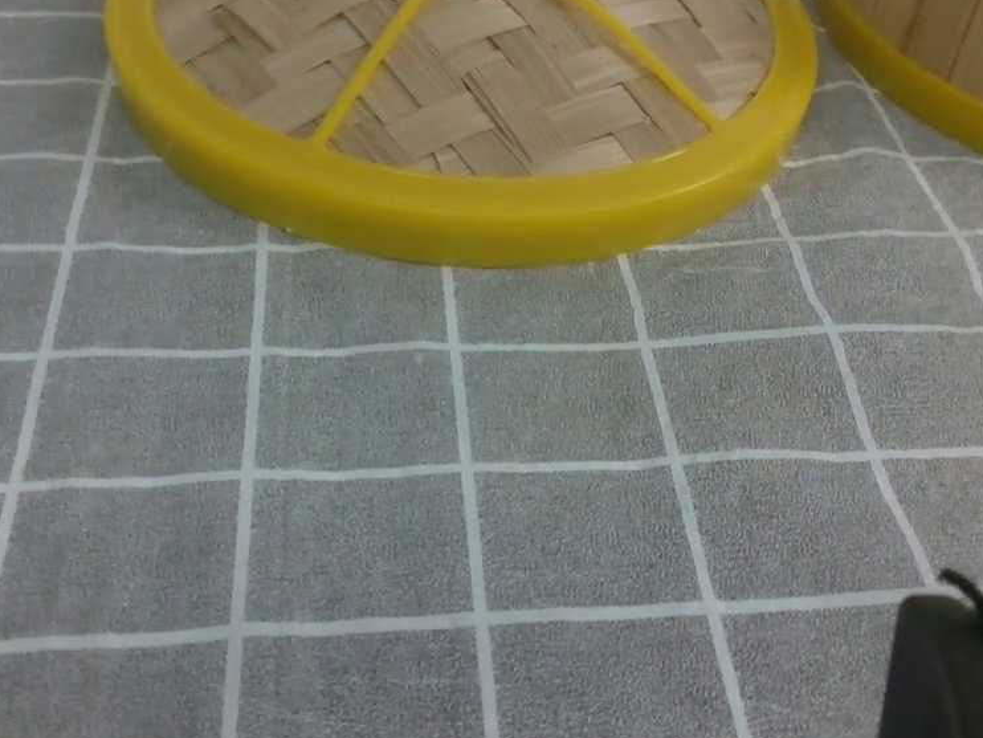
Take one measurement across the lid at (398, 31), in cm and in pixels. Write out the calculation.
Actual span ≈ 18.1 cm
Edge pixels: (158, 31), (774, 31)
Apparent span = 774 - 158 = 616 px
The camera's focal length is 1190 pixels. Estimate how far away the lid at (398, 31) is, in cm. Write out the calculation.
Depth = focal length * actual span / apparent span = 1190 * 18.1 / 616 = 35.0 cm
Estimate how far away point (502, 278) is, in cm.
30.6
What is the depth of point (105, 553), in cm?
23.8
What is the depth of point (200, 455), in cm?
25.8
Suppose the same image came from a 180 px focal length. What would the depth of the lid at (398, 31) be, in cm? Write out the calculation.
Depth = focal length * actual span / apparent span = 180 * 18.1 / 616 = 5.3 cm
